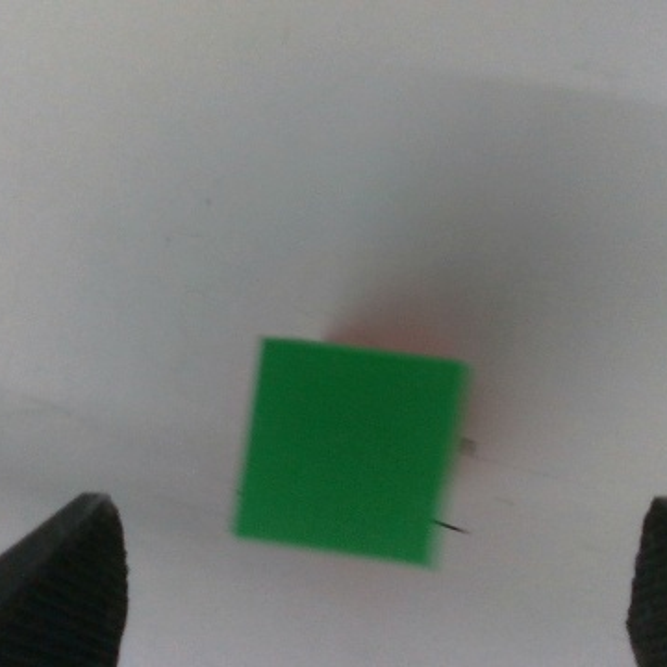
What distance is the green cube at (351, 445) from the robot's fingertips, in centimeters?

~9.0 cm

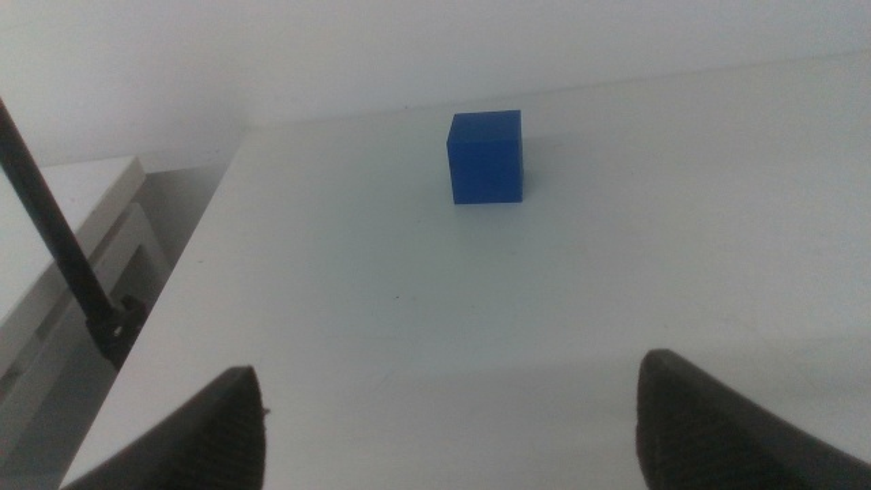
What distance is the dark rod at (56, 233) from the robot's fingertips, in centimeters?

~39.0 cm

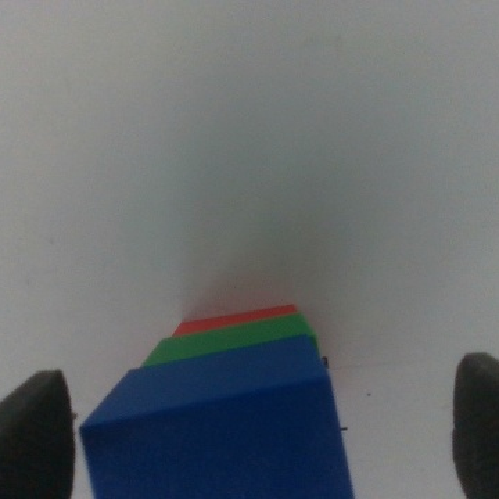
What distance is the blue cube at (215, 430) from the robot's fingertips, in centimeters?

~4.7 cm

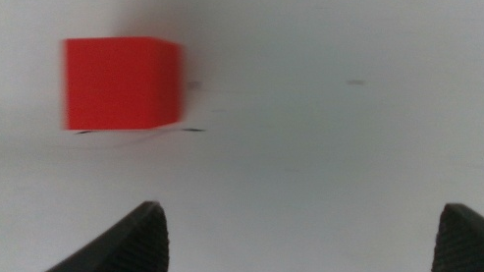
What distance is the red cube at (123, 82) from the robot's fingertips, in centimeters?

~15.3 cm

